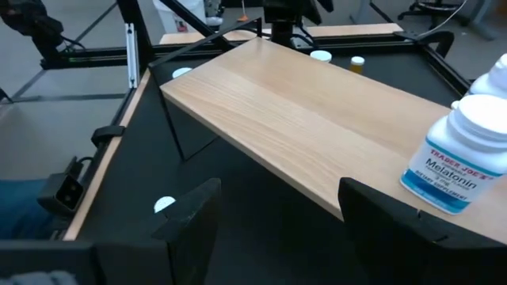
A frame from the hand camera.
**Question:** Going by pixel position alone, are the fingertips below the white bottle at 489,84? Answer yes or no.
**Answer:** yes

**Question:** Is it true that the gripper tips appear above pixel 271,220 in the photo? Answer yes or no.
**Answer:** yes

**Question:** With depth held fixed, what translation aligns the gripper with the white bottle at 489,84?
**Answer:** 0.182 m right, then 0.028 m up

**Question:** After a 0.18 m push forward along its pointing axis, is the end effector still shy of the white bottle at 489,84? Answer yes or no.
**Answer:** no

